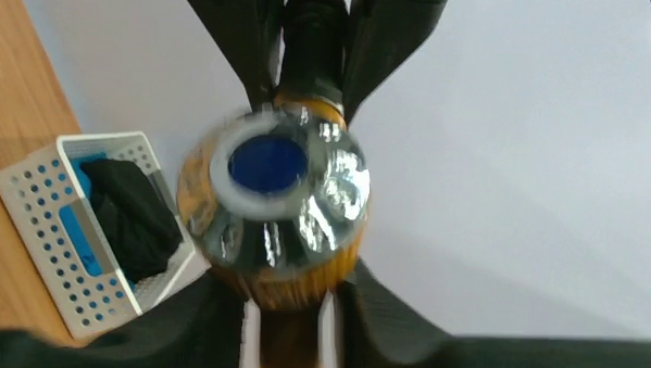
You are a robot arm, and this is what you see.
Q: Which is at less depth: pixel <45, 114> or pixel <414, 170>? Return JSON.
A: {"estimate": "pixel <45, 114>"}
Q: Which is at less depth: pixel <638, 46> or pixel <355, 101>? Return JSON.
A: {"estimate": "pixel <355, 101>"}
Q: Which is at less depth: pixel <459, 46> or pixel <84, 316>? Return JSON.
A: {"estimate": "pixel <84, 316>"}
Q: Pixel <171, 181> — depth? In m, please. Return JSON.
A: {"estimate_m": 0.744}
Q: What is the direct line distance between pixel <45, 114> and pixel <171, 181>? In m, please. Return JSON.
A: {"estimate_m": 0.205}
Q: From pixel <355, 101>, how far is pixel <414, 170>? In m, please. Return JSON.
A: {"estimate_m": 0.615}
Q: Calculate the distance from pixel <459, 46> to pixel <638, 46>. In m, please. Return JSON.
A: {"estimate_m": 0.300}
